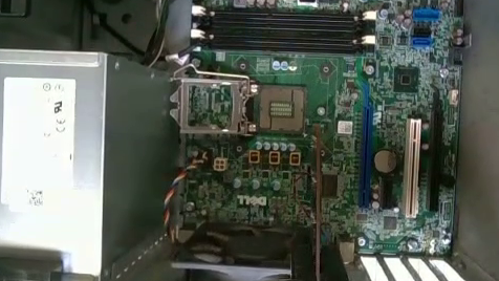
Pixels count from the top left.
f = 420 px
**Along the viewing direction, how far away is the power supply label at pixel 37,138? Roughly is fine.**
~24 cm

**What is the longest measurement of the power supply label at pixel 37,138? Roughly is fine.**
~7 cm

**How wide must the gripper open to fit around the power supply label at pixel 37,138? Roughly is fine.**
~4 cm

